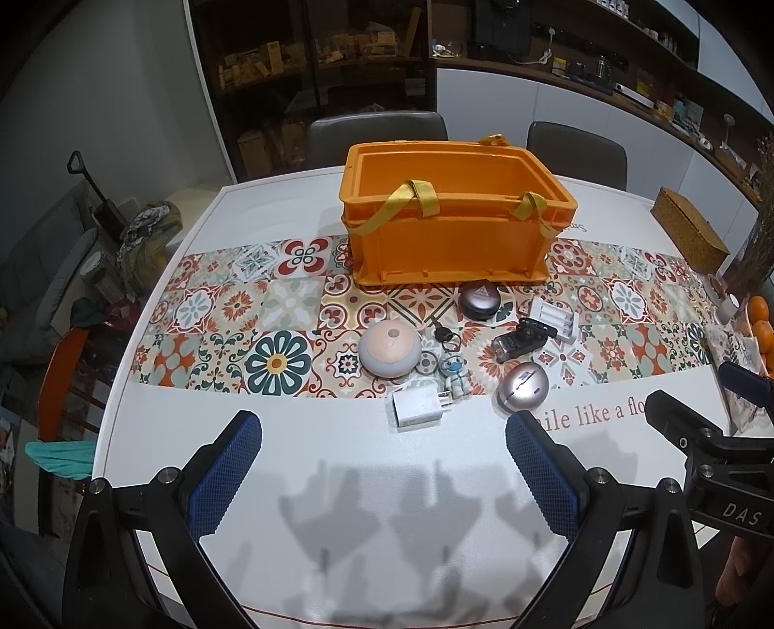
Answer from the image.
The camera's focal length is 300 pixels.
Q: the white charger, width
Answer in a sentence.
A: That'd be about 1.5 inches.
